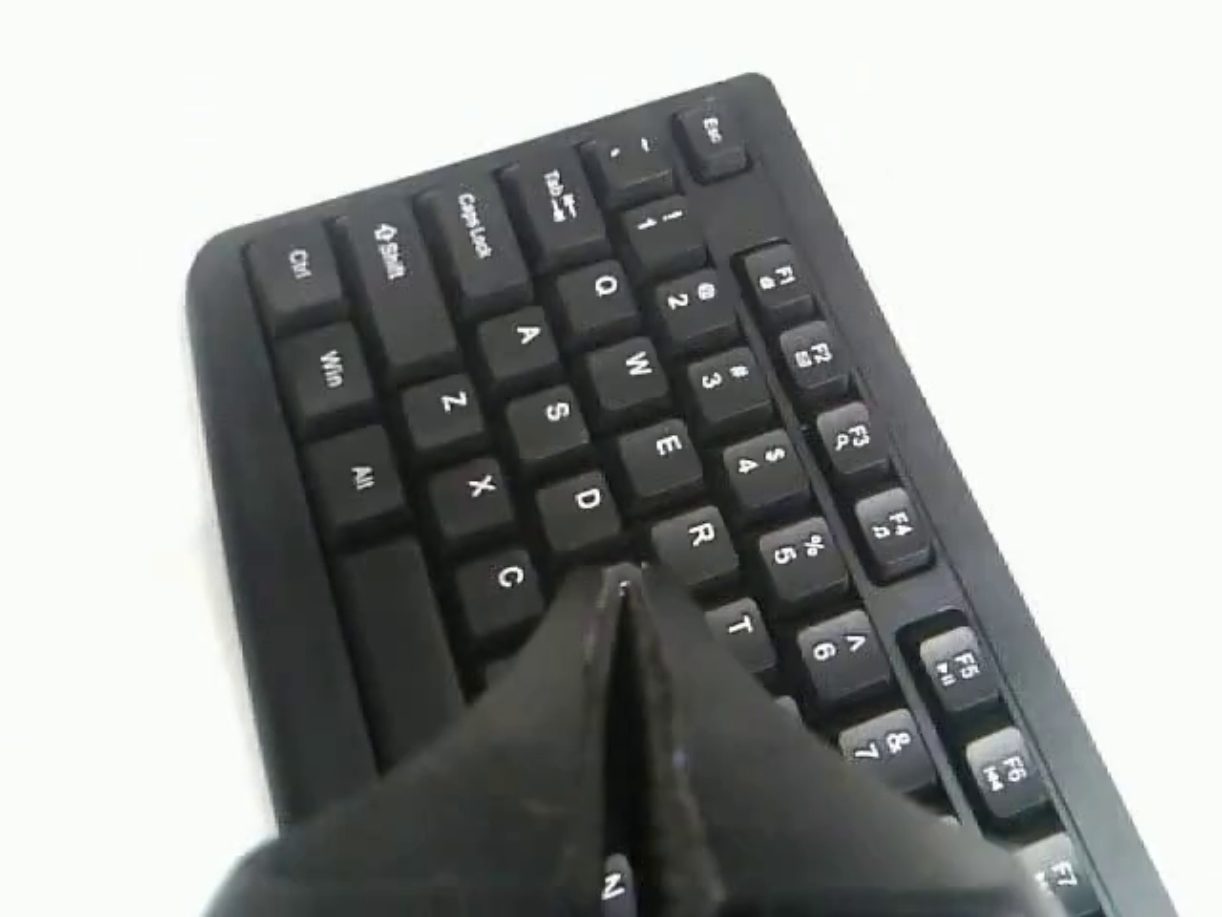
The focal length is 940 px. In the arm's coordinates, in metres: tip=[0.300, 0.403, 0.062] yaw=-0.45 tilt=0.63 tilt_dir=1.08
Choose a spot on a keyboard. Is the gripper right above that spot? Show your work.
Keyboard: at (600, 342)
Spot straight below the gripper: (599, 683)
Offset right in the picture ≈ -0.001 m
Offset up in the picture ≈ 0.067 m
Picture right, in the arm's axes = (cos(yaw), sin(yaw)) = (cos(-0.45), sin(-0.45)) = (0.900, -0.435)
Picture up, in the arm's axes = (-sin(yaw), cos(yaw)) = (0.435, 0.900)
Move = offset right × picture right + offset up × picture up = -0.001 × (0.900, -0.435) + 0.067 × (0.435, 0.900) = (0.028, 0.061) m
New position = tip + move = (0.300, 0.403) + (0.028, 0.061) = (0.328, 0.464) m
Length of the move = √(0.028² + 0.061²) = 0.067 m
Lined up (within 0.02 m)? 0.067 ≥ 0.02, so no
